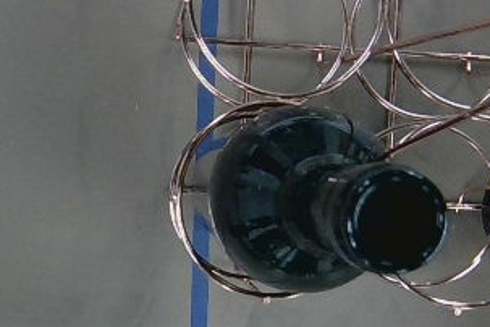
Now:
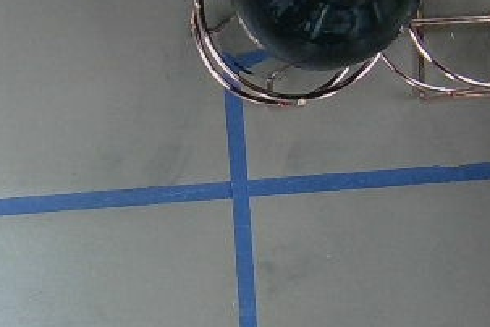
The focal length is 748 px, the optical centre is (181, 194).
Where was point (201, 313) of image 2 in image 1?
out of view
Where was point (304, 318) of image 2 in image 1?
out of view
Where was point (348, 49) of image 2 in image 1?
[316, 281]
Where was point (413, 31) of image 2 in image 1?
hidden
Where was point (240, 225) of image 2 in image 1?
out of view
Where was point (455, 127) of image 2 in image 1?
[411, 304]
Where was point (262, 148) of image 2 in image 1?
[224, 306]
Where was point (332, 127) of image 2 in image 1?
hidden
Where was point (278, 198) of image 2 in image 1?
out of view
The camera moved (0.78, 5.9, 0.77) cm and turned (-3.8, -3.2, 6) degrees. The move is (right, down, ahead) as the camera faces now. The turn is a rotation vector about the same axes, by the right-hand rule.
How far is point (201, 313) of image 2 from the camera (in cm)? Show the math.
In image 1: out of view, so can't triangulate
Depth by eye ≈ 44.2 cm
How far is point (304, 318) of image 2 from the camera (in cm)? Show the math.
In image 1: out of view, so can't triangulate
Depth by eye ≈ 44.2 cm
